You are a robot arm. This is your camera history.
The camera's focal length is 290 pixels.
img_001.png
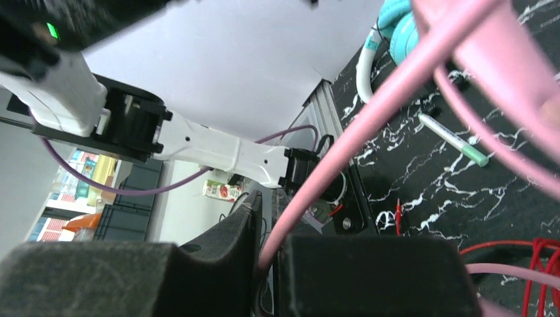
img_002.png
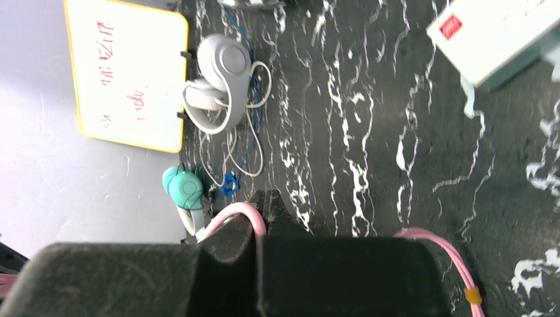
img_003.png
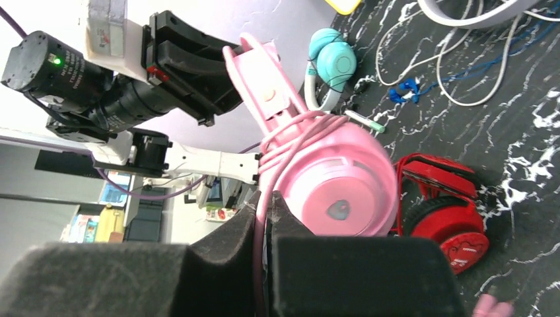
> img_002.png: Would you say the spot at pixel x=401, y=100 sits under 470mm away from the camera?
Yes.
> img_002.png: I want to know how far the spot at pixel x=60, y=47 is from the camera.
The spot at pixel x=60, y=47 sits about 728mm away.
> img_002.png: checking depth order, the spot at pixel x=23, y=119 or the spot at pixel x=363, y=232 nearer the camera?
The spot at pixel x=363, y=232, it seems.
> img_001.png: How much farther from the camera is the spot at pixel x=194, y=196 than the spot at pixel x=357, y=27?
Around 1839mm deeper.
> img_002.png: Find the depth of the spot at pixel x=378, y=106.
Estimated at 283mm.
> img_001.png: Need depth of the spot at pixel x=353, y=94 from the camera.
603mm, roughly.
